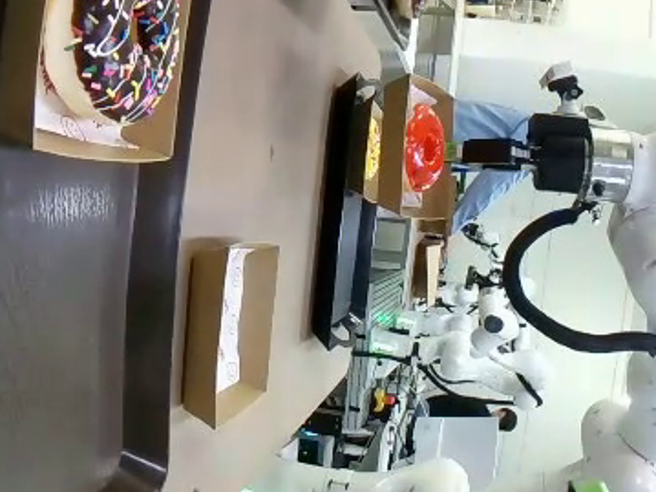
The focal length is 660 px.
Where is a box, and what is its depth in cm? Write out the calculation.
Position in the image: (242, 322)
Endpoints: (220, 424), (236, 243)
Apparent size = sqrt((236 - 220)^2 + (424 - 243)^2) = 182 px
Actual size ≈ 15.8 cm
Distance from the camera = focal length * actual size / apparent size = 660 * 15.8 / 182 = 57.3 cm
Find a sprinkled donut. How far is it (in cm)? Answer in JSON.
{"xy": [112, 11], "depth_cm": 25.2}
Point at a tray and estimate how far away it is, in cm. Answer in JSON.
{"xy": [2, 277], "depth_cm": 26.6}
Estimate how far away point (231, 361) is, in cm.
59.7
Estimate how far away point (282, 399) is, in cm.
81.8
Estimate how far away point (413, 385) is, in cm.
323.2
